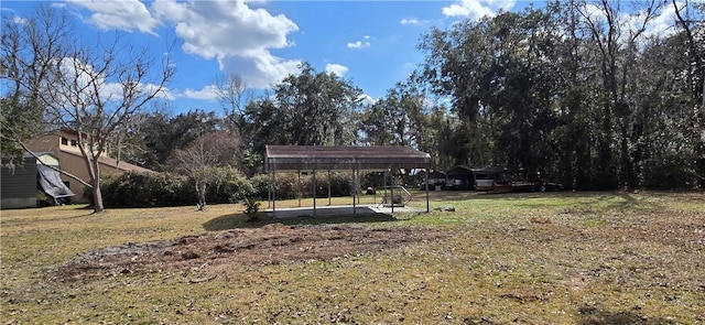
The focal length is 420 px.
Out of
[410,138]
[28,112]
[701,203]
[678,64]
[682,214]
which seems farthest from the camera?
[410,138]

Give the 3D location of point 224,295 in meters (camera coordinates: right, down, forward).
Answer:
(-1.70, 1.77, 5.57)

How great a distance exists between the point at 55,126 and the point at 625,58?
34.5 meters

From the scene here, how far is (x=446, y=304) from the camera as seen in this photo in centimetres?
494

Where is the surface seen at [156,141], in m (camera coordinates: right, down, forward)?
(-21.76, -2.33, 46.84)

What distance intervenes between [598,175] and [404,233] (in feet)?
76.4

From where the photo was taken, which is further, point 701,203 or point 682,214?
point 701,203

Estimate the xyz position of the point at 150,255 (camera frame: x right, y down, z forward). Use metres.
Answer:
(-4.06, 1.86, 8.46)

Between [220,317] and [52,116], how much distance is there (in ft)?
66.9

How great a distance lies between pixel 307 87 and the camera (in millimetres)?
41750

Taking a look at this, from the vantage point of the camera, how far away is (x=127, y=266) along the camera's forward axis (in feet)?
24.8

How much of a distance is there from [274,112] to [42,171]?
20.6 meters

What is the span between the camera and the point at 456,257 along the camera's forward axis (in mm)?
7500

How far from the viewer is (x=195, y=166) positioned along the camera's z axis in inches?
990

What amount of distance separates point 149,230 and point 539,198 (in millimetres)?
17595

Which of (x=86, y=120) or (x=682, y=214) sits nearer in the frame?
(x=682, y=214)

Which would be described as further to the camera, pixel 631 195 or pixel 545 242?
pixel 631 195

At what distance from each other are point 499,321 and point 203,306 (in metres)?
3.45

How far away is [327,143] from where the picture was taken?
40.7m

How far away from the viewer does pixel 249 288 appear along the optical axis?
19.3 ft

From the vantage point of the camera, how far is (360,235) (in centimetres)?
1009

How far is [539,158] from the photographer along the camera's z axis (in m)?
32.1

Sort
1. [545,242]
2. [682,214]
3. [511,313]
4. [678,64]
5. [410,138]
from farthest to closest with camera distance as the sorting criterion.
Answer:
1. [410,138]
2. [678,64]
3. [682,214]
4. [545,242]
5. [511,313]
